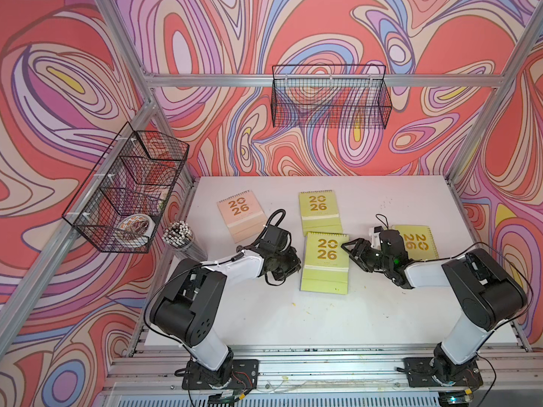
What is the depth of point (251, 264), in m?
0.620
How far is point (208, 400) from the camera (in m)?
0.720
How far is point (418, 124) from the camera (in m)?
1.053
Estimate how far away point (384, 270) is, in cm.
77.3
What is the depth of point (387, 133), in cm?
110.4
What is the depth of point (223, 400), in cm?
72.5
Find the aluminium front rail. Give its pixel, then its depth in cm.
(294, 381), 74.2 cm
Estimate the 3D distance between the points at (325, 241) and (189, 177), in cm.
69.3
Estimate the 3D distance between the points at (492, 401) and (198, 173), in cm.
128.3
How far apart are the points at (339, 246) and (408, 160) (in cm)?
53.3
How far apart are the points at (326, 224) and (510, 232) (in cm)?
62.1
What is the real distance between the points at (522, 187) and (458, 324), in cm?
53.7
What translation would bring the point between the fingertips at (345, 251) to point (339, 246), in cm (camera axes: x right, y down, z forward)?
-2.0, -1.5, 1.0
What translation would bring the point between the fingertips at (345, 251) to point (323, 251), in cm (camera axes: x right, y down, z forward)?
-7.6, 0.1, 0.5
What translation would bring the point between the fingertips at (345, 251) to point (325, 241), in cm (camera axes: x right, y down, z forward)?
-6.7, -2.9, 2.4
